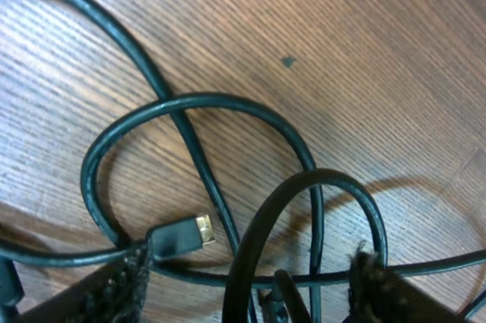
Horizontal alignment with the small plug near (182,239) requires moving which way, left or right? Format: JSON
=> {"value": "left"}
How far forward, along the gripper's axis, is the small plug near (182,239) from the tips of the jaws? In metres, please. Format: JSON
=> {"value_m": 0.027}
